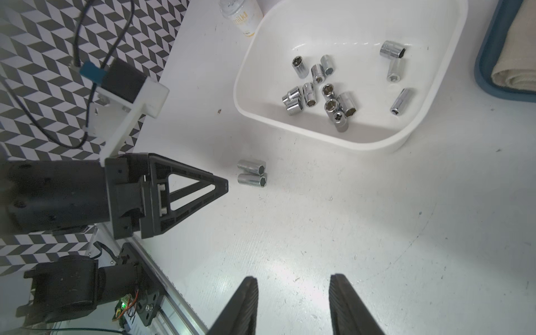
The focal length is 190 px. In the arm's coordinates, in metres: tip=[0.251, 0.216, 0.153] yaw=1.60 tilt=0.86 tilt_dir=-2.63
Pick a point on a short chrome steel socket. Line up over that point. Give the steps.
Short chrome steel socket: pixel (300, 69)
Going straight down, the gripper lands at: (339, 253)
Gap right in the image ≈ -0.032 m
Gap up in the image ≈ 0.235 m
Image right, in the arm's axes = (cos(yaw), sin(yaw)) = (cos(1.60), sin(1.60)) = (-0.029, 1.000)
Image up, in the arm's axes = (-sin(yaw), cos(yaw)) = (-1.000, -0.029)
Move = gap right · image right + gap up · image up = -0.032 · (-0.029, 1.000) + 0.235 · (-1.000, -0.029) = (-0.234, -0.039) m
Target = tip + move = (0.251, 0.216) + (-0.234, -0.039) = (0.017, 0.177) m
Distance to move = √((-0.234)² + (-0.039)²) = 0.237 m
Lined up to begin with (within 0.02 m)? 0.237 ≥ 0.02, so no
